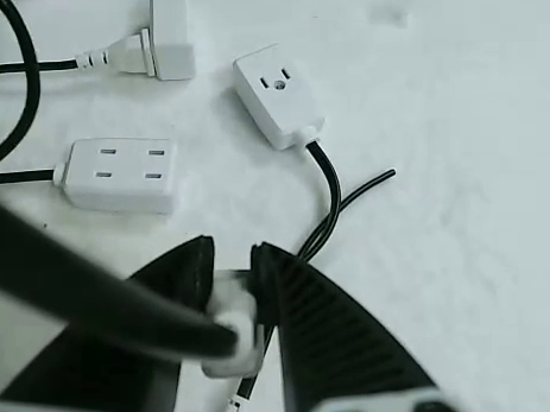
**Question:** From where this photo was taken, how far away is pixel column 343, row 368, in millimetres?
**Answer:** The camera is 91 millimetres from pixel column 343, row 368.

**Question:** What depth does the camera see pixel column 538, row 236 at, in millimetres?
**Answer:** Roughly 254 millimetres from the viewpoint.

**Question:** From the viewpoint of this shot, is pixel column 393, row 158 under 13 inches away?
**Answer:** Yes.

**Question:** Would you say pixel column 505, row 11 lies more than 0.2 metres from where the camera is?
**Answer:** Yes.

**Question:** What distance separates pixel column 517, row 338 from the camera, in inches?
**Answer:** That's 9.2 inches.

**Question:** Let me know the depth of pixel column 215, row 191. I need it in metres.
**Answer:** I'd estimate 0.253 metres.

